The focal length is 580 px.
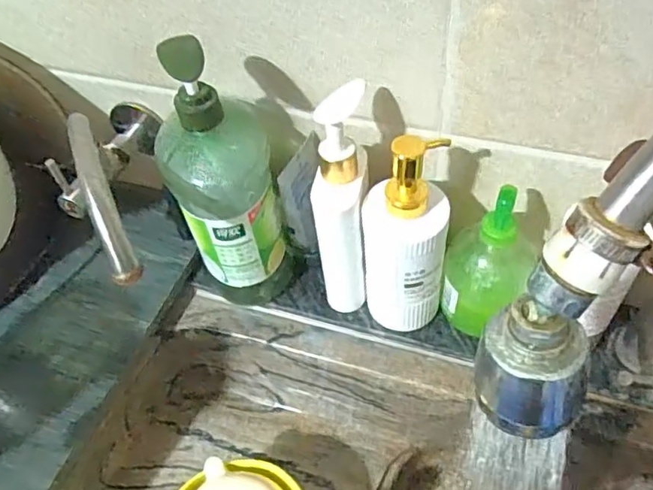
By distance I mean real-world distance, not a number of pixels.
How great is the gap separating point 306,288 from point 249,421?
16.8 cm

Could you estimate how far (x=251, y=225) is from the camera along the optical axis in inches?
20.23

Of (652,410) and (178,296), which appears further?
(178,296)

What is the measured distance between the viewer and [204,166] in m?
0.48

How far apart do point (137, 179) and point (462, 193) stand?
346 mm

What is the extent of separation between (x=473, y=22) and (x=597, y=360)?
338 mm

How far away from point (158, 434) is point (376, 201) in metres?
0.38

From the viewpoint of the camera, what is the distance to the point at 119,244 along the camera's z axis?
38.7cm

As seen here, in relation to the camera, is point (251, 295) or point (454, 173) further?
point (251, 295)

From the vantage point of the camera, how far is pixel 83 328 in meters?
0.59

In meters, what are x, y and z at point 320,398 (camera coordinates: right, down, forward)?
(-0.006, 0.167, 0.628)

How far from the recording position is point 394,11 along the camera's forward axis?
16.94 inches

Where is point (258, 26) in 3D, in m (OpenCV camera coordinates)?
(-0.056, -0.183, 0.486)

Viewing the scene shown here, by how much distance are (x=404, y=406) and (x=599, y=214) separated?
17.01 inches

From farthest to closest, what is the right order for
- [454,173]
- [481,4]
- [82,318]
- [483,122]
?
[82,318] > [454,173] > [483,122] > [481,4]

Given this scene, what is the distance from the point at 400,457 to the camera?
607mm

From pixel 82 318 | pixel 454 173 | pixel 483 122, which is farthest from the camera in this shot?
pixel 82 318

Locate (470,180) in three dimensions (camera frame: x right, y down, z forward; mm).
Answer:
(133, -59, 526)

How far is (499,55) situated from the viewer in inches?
16.70

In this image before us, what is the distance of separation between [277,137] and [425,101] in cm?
15.8

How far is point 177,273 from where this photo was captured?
624mm

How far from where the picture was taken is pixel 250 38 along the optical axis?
49.7cm

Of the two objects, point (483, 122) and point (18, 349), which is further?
point (18, 349)
